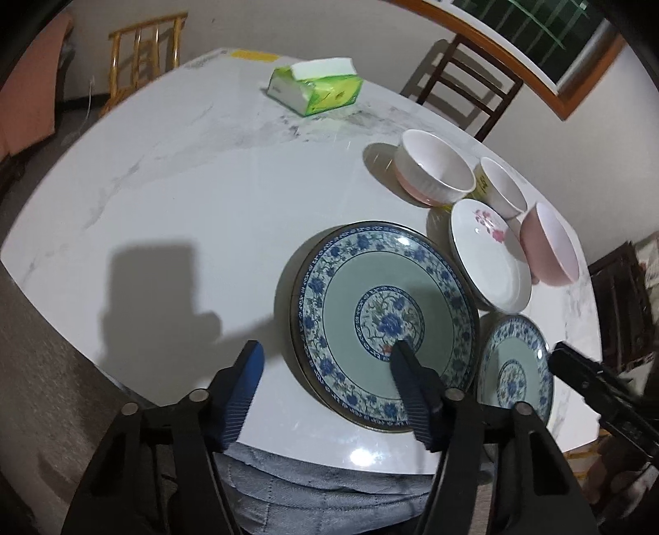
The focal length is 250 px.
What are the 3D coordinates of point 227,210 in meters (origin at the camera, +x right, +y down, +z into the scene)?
(-0.101, -0.069, 0.234)

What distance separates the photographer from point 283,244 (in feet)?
0.77

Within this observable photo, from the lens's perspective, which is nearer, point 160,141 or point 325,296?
point 325,296

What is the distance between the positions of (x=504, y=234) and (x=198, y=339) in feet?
1.39

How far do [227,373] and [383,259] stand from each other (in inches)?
7.69

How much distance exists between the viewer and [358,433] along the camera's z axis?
0.18m

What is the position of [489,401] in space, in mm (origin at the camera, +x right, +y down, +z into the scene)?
(182, 137, 220)

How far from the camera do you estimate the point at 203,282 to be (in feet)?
0.66

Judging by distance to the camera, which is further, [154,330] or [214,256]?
[214,256]

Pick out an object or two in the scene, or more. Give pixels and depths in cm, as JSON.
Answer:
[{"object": "tabletop", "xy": [185, 198], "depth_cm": 22.6}, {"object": "big blue plate", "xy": [383, 325], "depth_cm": 22.3}]

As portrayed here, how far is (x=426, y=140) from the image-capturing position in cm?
30.0

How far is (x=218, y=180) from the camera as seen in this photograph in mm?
245

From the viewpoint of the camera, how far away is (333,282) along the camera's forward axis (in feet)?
0.73

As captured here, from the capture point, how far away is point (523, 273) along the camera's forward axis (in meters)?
0.30

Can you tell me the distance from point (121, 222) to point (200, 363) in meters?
0.17

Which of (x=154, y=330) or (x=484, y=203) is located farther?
(x=484, y=203)

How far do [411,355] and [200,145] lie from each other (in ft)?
1.07

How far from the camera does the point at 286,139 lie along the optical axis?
29.9cm
